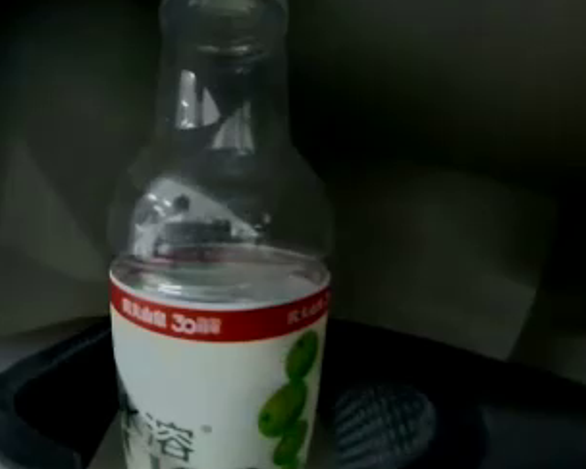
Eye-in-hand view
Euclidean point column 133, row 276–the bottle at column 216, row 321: 2 centimetres.
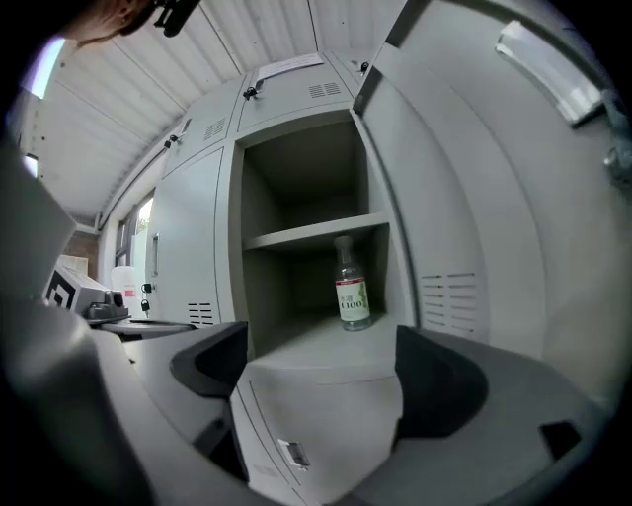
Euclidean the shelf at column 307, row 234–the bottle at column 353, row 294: 15 centimetres.
